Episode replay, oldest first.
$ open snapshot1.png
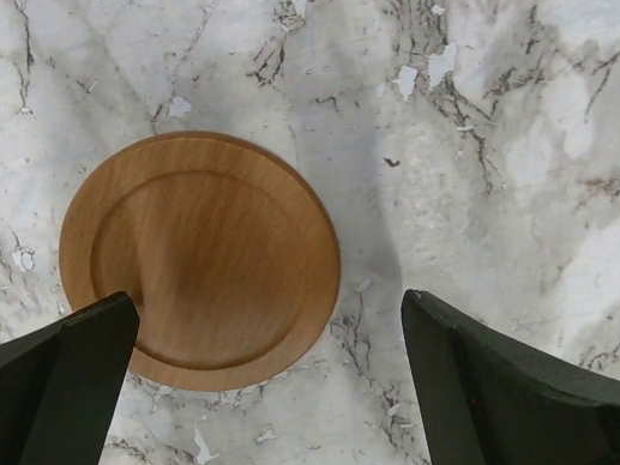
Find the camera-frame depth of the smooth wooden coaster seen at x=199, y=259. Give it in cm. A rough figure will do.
15 cm.
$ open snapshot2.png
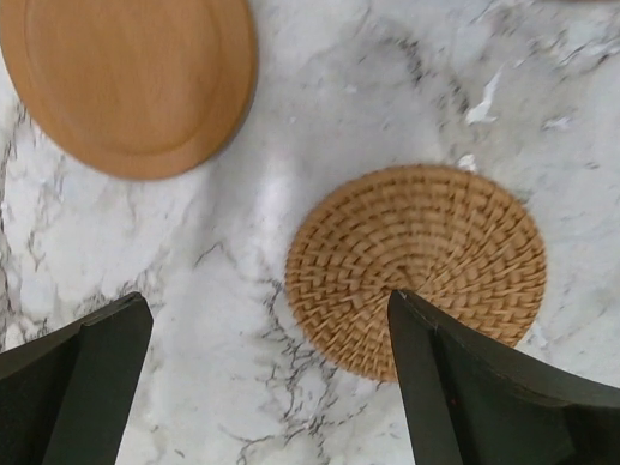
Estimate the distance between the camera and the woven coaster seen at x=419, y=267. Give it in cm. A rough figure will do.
18 cm.
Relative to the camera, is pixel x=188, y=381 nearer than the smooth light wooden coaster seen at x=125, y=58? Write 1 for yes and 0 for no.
0
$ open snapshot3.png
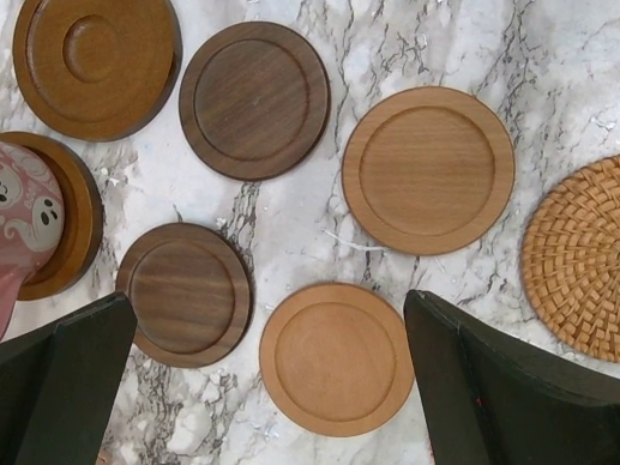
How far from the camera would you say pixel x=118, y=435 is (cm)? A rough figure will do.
30 cm.
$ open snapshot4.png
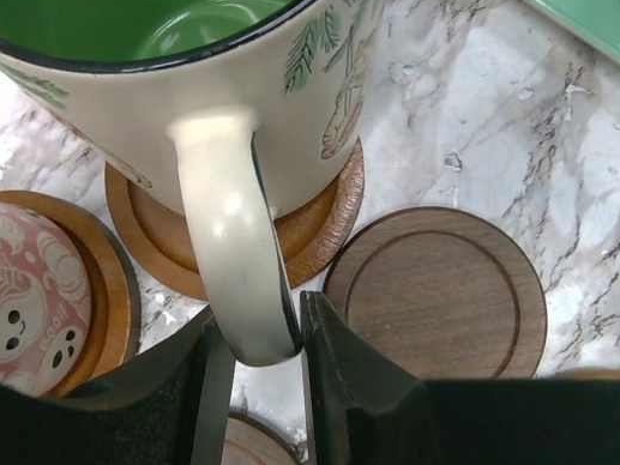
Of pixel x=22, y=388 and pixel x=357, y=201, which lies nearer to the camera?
Pixel x=22, y=388.
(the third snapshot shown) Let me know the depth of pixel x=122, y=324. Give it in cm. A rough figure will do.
14 cm.
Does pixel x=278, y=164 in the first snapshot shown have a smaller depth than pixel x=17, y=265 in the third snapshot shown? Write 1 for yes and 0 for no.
1
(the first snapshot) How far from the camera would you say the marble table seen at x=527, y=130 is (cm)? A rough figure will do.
15 cm.
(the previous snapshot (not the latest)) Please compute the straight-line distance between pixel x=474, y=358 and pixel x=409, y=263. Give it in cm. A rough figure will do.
17 cm.
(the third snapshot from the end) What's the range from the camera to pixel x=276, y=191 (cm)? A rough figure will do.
18 cm.
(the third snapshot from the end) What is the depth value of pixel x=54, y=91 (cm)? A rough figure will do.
16 cm.
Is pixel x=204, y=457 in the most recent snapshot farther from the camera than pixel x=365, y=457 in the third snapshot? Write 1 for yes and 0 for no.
0
